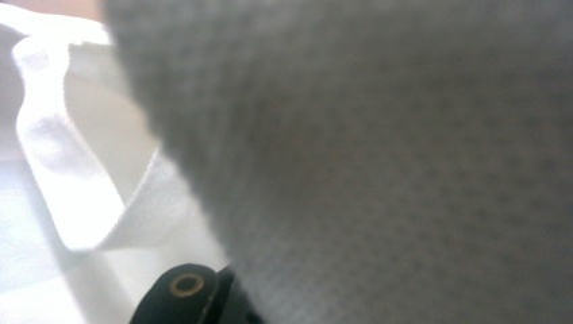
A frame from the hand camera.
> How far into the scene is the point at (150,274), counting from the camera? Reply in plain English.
The range from the camera to the point at (150,274) is 239 mm.
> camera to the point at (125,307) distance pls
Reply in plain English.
From the viewpoint of this photo, the point at (125,307) is 228 mm away.
